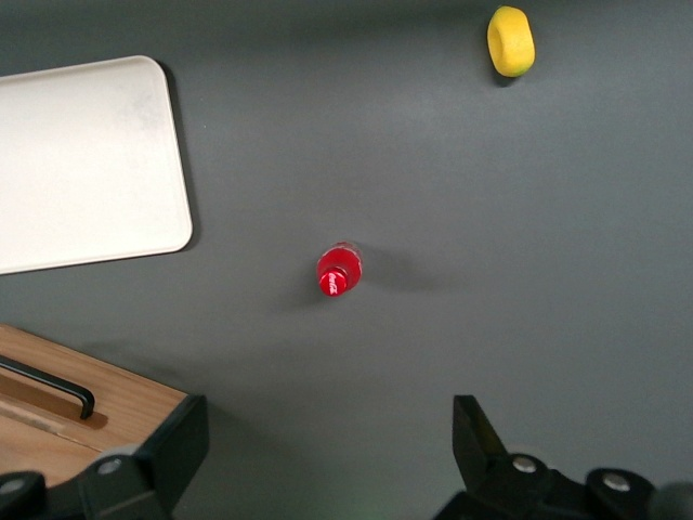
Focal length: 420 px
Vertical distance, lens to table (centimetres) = 59.4
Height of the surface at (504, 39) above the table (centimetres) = 3.6
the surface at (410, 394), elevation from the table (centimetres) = 0.0
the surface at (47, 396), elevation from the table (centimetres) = 12.0
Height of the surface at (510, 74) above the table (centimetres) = 2.0
